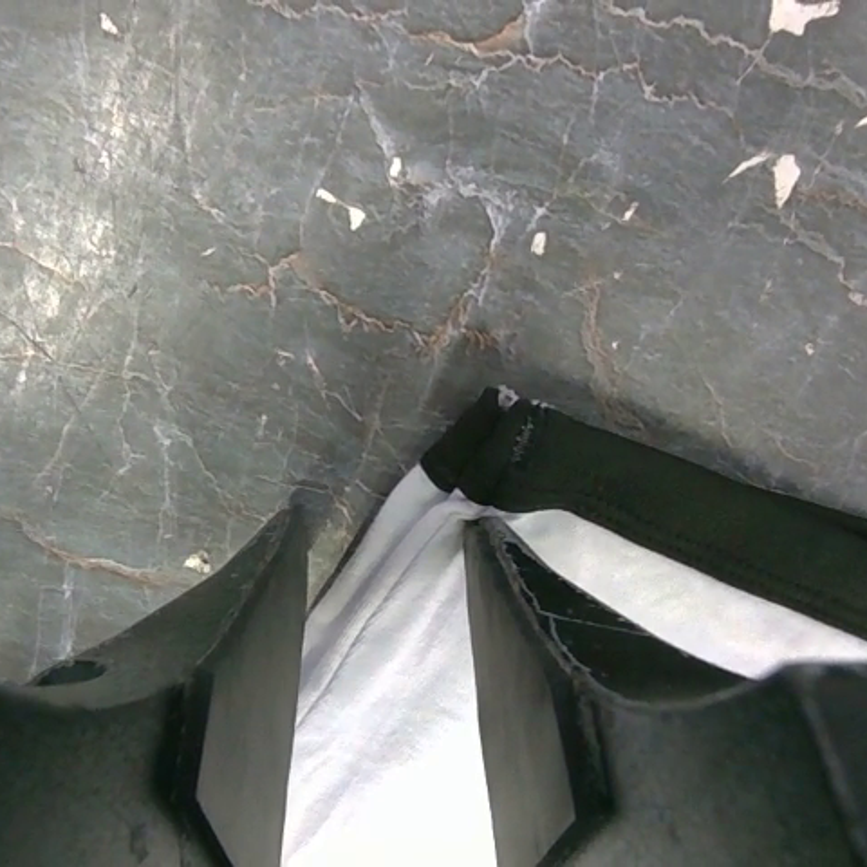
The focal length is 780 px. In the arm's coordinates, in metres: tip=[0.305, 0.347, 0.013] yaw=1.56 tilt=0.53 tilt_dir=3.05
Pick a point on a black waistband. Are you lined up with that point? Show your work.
Black waistband: pixel (717, 524)
Going straight down, the gripper lands at: (386, 517)
Error right in the image ≈ 0.065 m
Error up in the image ≈ -0.001 m
Image right, in the arm's axes = (cos(yaw), sin(yaw)) = (cos(1.56), sin(1.56)) = (0.011, 1.000)
Image up, in the arm's axes = (-sin(yaw), cos(yaw)) = (-1.000, 0.011)
Move = error right × image right + error up × image up = 0.065 × (0.011, 1.000) + (-0.001) × (-1.000, 0.011) = (0.002, 0.065) m
Goal = tip + move = (0.305, 0.347) + (0.002, 0.065) = (0.307, 0.412) m
Length of the move = √(0.002² + 0.065²) = 0.065 m
Lined up (within 0.02 m)? 0.065 ≥ 0.02, so no
